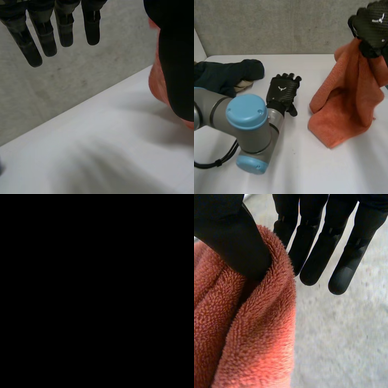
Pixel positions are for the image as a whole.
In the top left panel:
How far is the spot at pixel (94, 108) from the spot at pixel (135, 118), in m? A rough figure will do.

0.21

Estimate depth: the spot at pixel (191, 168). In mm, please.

175

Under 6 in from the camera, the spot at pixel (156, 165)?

nope

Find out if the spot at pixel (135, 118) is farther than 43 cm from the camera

nope

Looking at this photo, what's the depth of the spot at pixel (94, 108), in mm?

512

